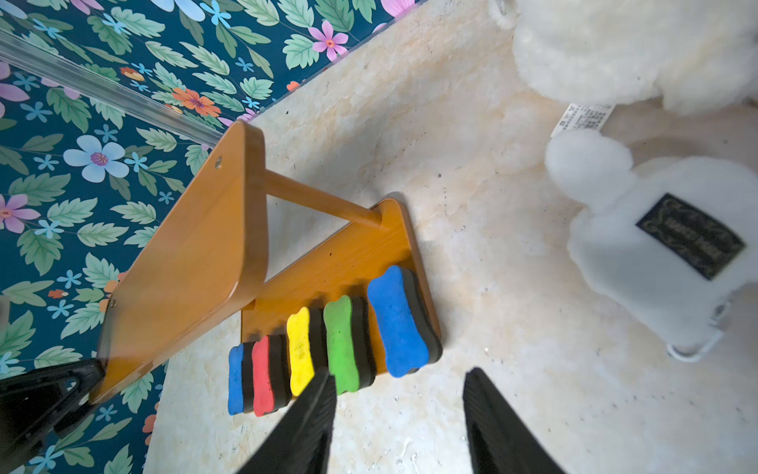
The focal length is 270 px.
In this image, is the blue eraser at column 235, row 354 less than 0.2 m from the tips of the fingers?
No
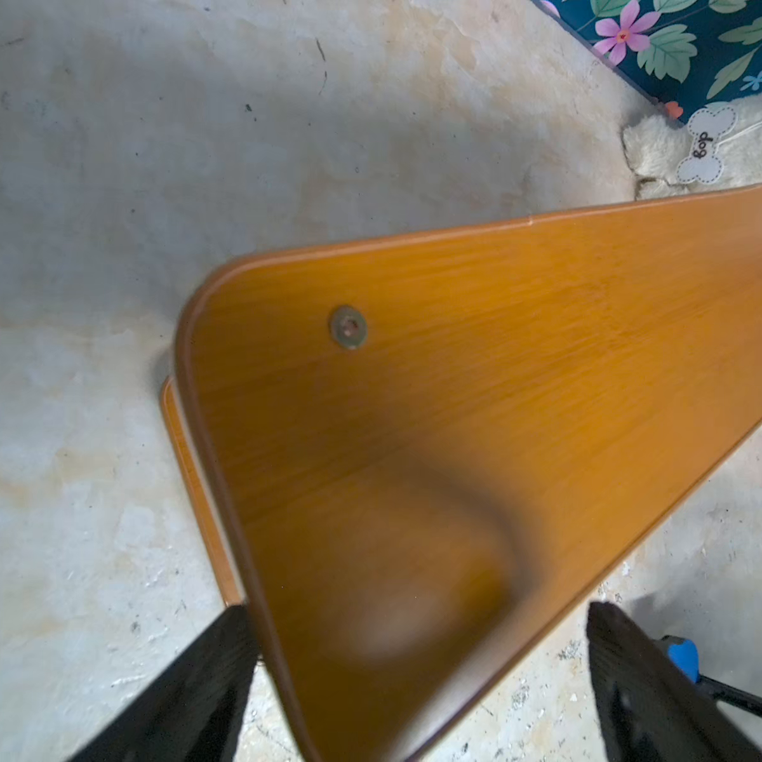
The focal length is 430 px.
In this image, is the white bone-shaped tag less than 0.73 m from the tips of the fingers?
Yes
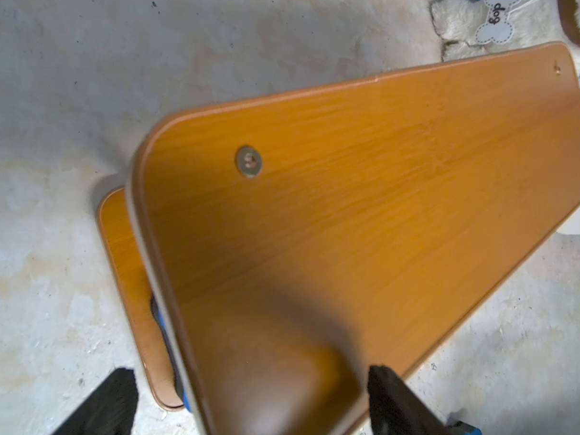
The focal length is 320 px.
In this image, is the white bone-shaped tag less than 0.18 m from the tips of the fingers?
No
